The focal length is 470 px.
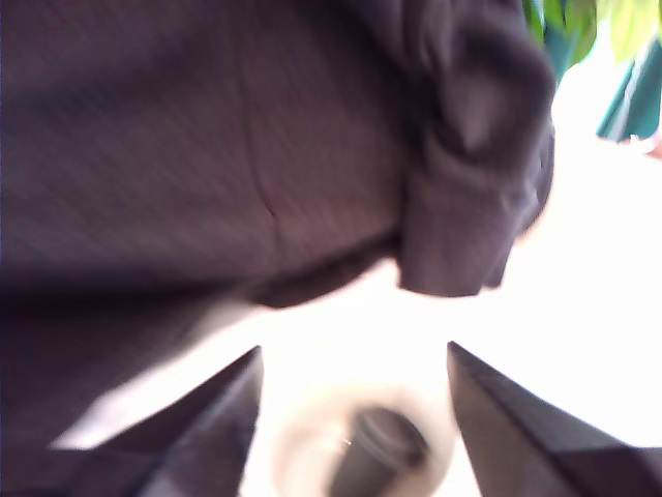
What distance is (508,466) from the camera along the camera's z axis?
3.63 inches

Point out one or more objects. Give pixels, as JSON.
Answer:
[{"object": "capsule", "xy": [374, 456]}, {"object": "mug", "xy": [295, 440]}]

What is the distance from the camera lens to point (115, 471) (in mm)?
65

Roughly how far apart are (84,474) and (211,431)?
0.04 meters

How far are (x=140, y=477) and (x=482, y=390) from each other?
69mm

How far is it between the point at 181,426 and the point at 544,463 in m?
0.06

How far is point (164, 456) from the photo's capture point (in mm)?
78

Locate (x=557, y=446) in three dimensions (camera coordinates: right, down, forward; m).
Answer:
(0.037, 0.033, 0.078)

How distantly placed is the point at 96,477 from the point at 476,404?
3.07 inches

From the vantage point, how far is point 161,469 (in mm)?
76

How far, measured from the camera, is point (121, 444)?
8.2 centimetres

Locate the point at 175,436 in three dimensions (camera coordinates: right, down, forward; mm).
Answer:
(-29, 34, 84)

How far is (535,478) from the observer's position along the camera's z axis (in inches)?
3.23

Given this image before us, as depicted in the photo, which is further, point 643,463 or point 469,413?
point 469,413

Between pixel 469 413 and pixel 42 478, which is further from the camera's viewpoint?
pixel 469 413

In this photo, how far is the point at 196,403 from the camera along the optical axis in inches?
3.82

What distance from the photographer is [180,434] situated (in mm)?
85
